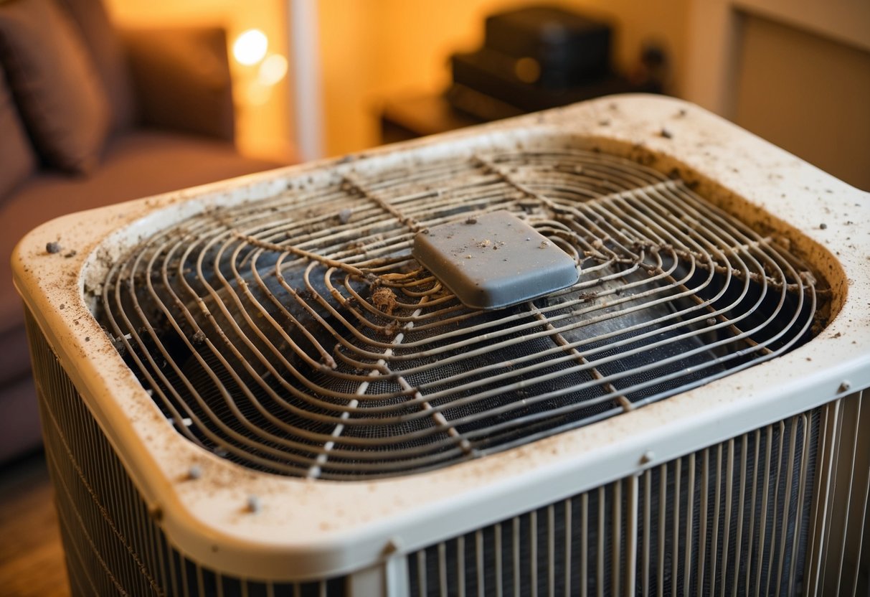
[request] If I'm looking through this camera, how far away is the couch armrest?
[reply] 3.36 metres
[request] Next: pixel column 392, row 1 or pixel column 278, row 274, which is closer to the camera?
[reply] pixel column 278, row 274
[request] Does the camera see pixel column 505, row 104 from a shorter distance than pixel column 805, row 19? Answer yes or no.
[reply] no
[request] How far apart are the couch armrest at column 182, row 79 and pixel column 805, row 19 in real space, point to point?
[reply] 1.35 metres
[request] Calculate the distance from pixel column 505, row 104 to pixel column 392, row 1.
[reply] 0.97 metres
